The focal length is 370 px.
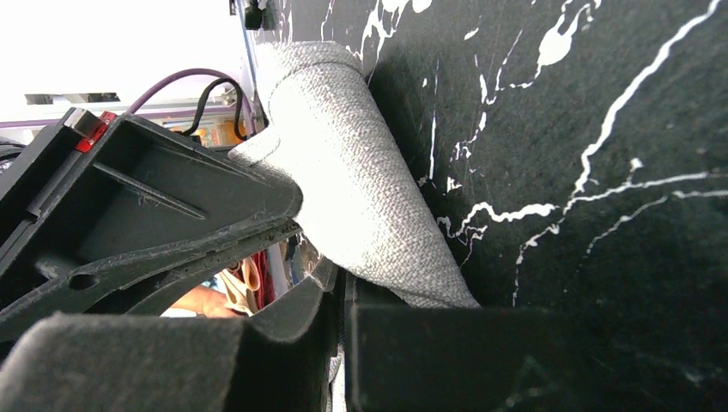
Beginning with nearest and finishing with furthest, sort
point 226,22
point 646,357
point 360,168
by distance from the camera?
point 646,357, point 360,168, point 226,22

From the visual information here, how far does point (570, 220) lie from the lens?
6.6cm

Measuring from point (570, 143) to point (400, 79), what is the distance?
64mm

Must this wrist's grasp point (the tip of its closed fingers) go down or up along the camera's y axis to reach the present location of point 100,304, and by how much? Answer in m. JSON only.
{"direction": "down", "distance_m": 0.020}

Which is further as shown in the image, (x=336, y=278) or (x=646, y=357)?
(x=336, y=278)

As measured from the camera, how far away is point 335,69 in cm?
11.3

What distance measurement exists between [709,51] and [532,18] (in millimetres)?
29

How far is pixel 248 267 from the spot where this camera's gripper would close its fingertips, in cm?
53.4

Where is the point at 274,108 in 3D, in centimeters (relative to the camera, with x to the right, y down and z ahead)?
(-2.8, -3.2, 11.7)

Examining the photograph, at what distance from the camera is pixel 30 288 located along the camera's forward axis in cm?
13.2

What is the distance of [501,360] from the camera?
0.101ft

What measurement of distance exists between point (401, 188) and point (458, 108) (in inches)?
0.98

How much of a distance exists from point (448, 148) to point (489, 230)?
0.081 feet

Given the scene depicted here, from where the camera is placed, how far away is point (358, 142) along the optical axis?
10.3 centimetres

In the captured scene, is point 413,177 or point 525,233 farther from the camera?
point 413,177

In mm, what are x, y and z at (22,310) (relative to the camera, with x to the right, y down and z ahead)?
(-114, 34, 123)

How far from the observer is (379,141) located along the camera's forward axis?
0.11m

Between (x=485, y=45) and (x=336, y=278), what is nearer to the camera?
(x=485, y=45)

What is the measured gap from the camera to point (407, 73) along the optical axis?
0.365 ft

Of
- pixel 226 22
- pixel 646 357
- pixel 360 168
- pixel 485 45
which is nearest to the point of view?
pixel 646 357

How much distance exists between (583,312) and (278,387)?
5.3 cm

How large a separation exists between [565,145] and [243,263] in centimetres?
63.6

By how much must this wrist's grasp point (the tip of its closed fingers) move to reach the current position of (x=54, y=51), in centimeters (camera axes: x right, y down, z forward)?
(-46.8, -26.0, 41.5)

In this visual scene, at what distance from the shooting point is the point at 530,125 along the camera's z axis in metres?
0.07

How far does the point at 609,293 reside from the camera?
2.38 inches

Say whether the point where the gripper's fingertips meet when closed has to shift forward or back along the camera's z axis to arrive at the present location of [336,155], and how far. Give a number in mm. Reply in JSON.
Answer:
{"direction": "back", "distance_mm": 46}

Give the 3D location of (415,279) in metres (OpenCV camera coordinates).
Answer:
(0.012, 0.017, 0.092)
